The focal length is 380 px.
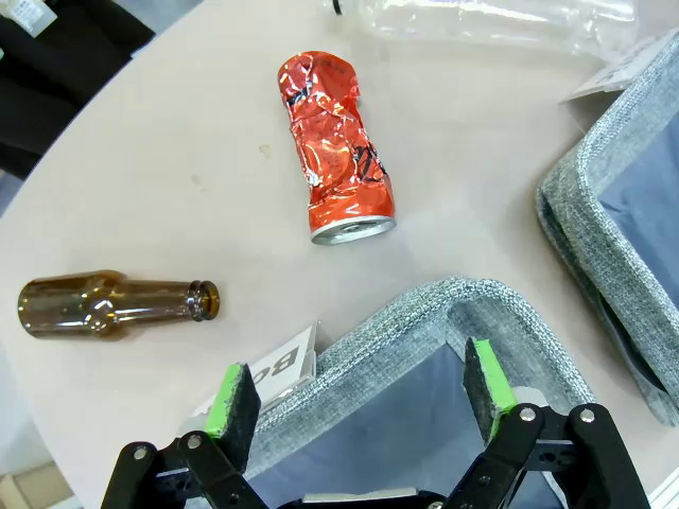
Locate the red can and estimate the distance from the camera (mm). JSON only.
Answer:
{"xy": [333, 148], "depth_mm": 220}

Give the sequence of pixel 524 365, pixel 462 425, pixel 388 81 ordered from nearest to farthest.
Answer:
pixel 524 365
pixel 462 425
pixel 388 81

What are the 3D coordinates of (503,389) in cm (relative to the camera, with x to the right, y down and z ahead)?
(5.1, 4.0, 10.7)

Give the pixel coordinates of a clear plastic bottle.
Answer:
[476,20]

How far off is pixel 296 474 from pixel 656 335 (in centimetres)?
24.2

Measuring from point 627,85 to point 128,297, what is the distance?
0.348 m

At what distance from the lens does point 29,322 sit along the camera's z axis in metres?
0.240

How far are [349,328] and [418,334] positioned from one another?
0.150 feet

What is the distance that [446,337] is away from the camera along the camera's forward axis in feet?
0.763

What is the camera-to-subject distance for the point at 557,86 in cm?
24.0

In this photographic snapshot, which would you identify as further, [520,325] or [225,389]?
[520,325]

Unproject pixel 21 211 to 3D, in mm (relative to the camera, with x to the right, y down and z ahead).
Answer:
(-345, -53, 312)

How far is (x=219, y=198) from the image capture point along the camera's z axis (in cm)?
27.2

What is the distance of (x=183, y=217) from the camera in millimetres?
275

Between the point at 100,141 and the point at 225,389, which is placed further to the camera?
the point at 100,141

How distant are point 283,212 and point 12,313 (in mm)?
329

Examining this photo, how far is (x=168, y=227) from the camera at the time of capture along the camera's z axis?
0.277 m

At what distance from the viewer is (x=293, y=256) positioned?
0.259 meters

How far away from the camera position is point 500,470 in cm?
7.3
